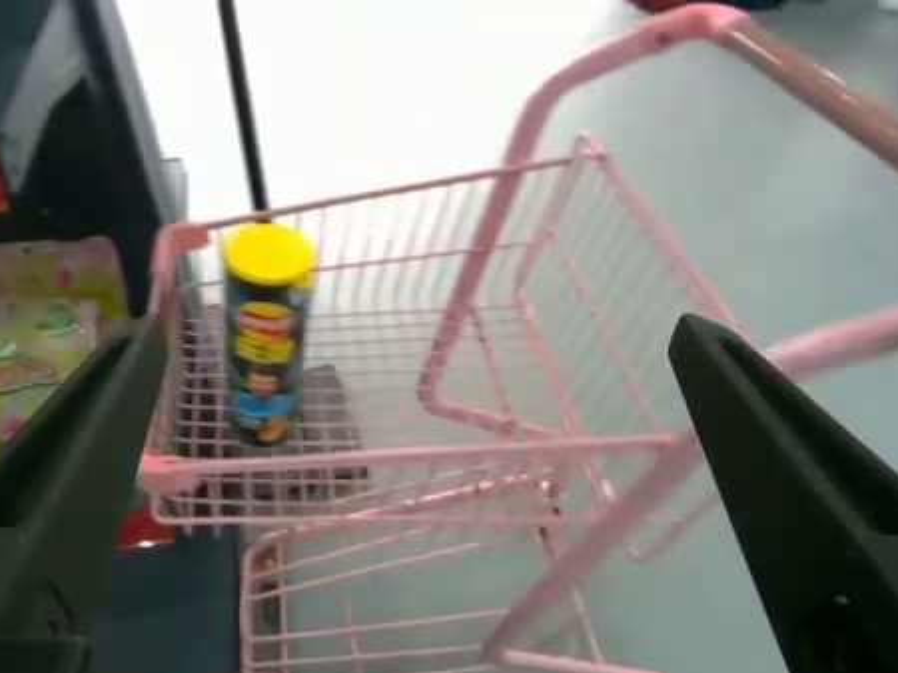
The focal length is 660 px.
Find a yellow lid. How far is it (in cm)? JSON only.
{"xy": [268, 248], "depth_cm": 49.1}
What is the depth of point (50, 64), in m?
0.49
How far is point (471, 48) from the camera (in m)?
2.69
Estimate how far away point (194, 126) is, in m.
2.12
